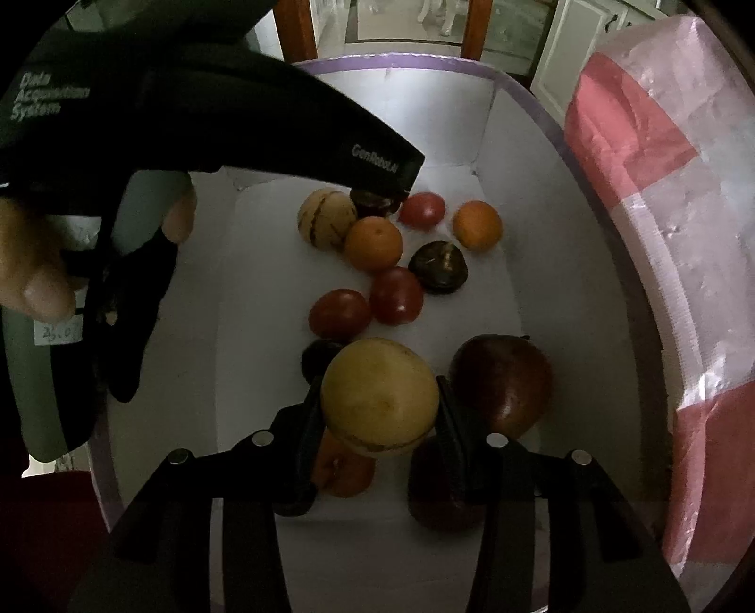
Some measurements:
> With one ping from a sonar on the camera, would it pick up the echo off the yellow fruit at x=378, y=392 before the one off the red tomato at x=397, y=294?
yes
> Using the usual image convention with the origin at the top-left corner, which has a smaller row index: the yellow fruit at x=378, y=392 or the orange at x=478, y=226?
the orange
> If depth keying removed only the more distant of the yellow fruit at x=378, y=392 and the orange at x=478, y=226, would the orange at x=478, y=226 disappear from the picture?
yes
